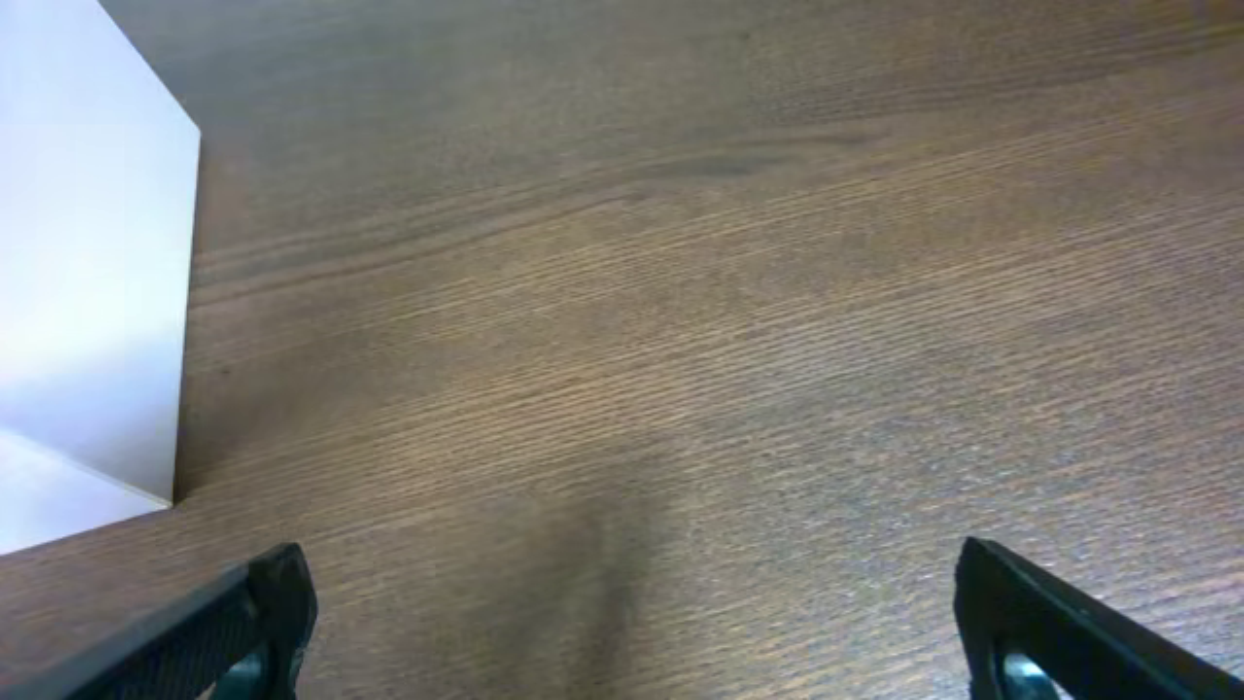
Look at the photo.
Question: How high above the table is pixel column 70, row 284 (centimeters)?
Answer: 5.2 cm

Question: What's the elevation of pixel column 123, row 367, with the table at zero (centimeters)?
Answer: 2.8 cm

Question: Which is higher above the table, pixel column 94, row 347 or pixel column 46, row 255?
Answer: pixel column 46, row 255

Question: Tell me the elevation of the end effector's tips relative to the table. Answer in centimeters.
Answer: 8.8 cm

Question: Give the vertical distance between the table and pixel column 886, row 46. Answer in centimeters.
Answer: 0.0 cm

